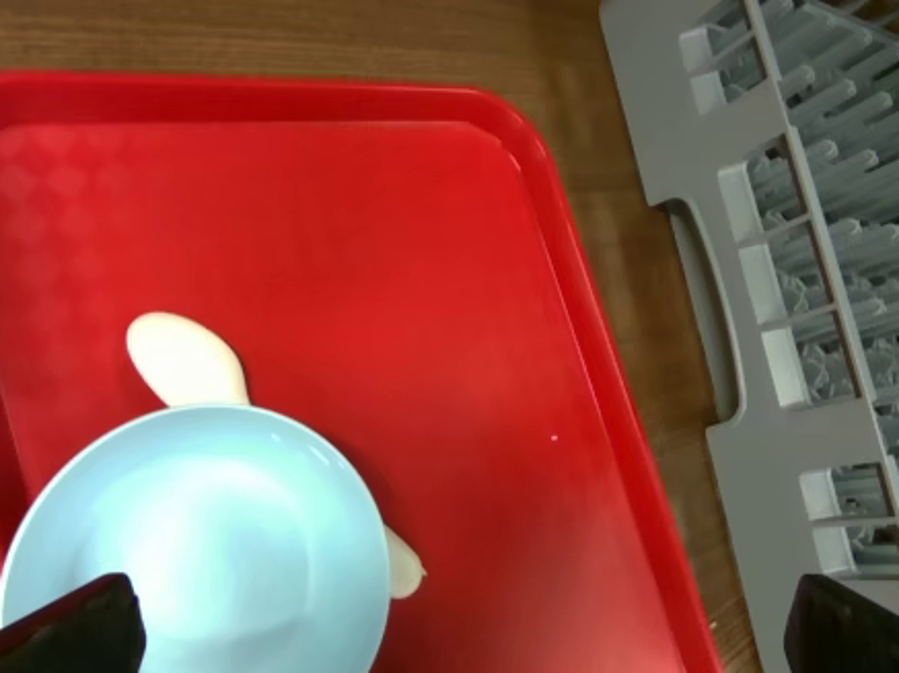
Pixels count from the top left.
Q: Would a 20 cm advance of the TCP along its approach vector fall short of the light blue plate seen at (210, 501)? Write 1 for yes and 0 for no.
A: 0
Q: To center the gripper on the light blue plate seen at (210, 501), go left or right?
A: left
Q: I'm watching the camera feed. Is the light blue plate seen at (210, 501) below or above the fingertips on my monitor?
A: above
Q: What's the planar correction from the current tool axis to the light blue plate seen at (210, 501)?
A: left: 9.7 cm, then down: 8.2 cm
